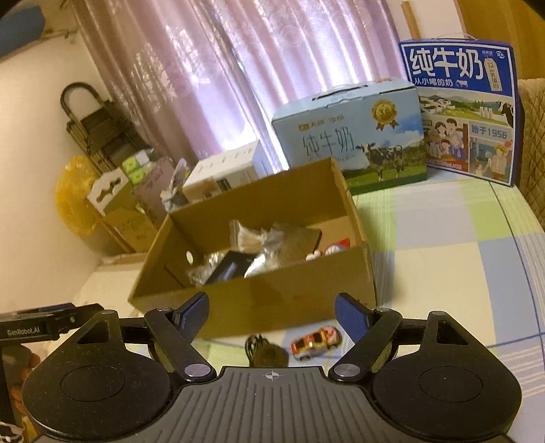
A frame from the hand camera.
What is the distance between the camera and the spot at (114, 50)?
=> 45.3 inches
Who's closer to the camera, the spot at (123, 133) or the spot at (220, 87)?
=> the spot at (220, 87)
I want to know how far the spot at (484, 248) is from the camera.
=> 11.4 inches
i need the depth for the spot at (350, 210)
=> 12.2 inches
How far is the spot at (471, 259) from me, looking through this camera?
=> 11.4 inches
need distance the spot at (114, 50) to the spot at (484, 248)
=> 82.7 inches
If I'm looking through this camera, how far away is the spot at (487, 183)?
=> 14.3 inches
